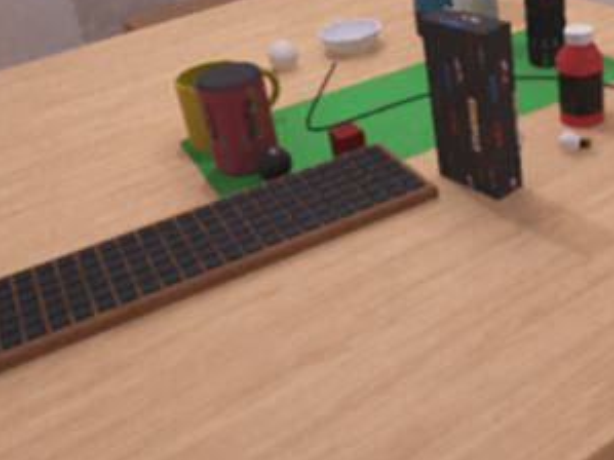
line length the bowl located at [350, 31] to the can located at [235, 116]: 40.5 cm
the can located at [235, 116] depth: 91.5 cm
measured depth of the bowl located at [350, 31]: 125.3 cm
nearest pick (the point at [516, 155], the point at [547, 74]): the point at [516, 155]
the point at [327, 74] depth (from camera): 115.6 cm
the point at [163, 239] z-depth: 85.0 cm
